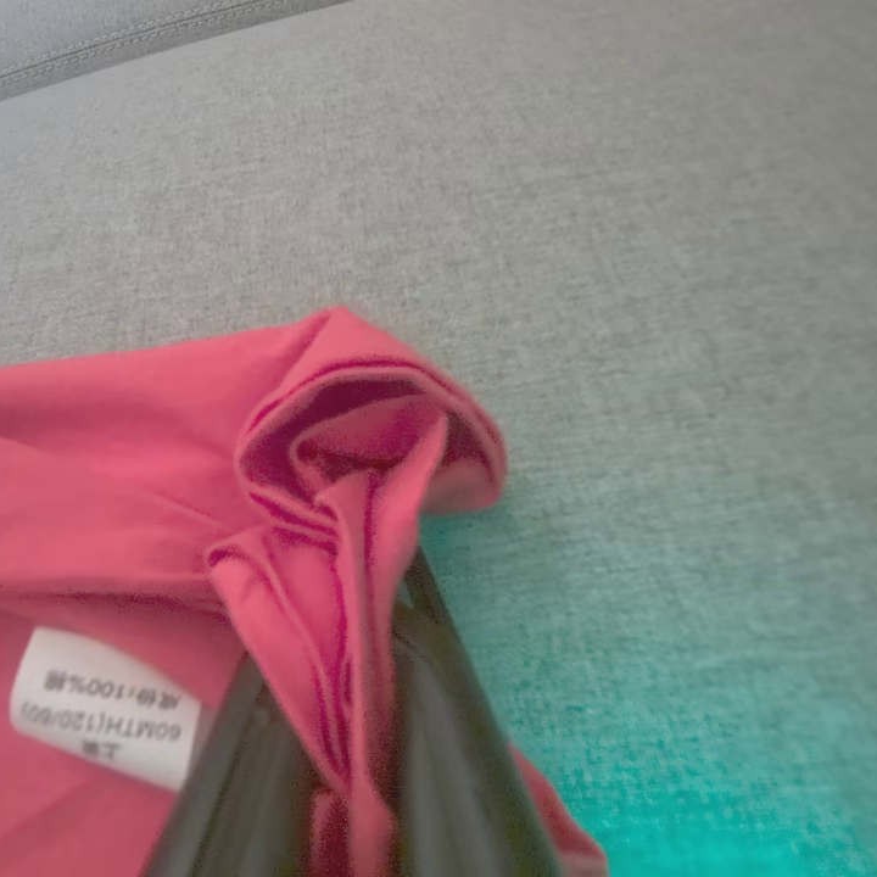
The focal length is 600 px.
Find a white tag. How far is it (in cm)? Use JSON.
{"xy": [101, 708], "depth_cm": 8.1}
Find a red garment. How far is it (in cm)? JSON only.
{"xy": [161, 501], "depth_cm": 9.3}
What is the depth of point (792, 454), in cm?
9.5
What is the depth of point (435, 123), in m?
0.161
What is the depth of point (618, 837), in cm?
7.6
